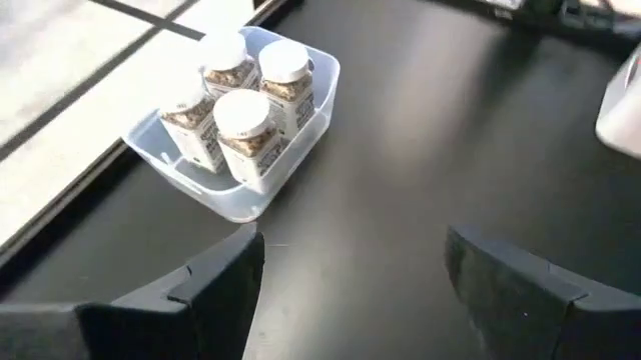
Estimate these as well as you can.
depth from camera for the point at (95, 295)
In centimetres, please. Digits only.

30.1

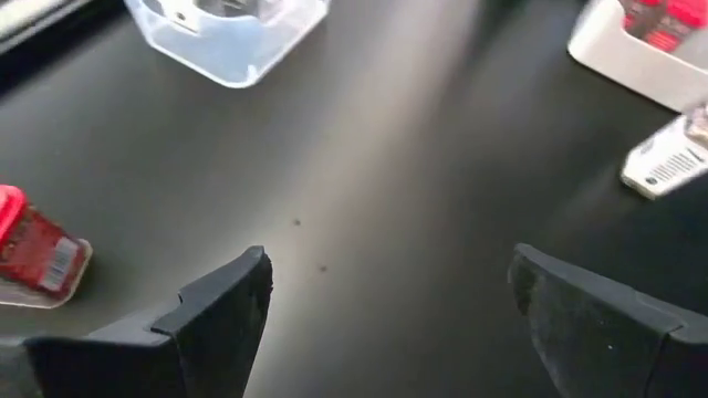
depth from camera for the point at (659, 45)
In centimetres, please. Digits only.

45.0

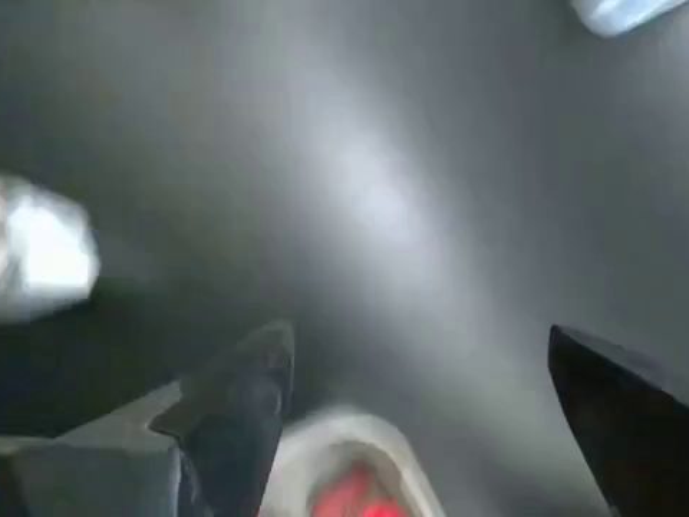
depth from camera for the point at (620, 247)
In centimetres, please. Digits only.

30.9

